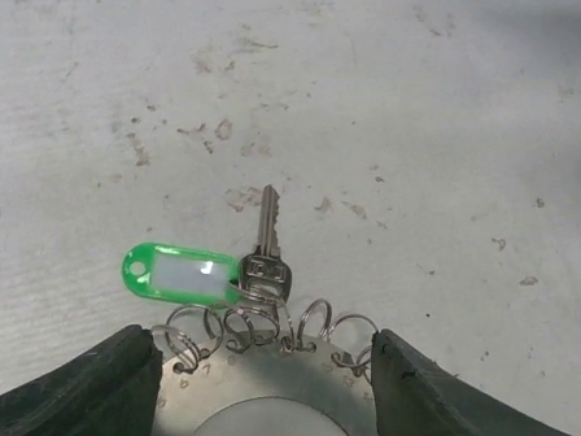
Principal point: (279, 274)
### Suppose the fingertips of the gripper sit at the origin. Along the camera axes, x right, y down, z forward, where is the green tag, in inches?
(-1.4, -0.7, 3.0)

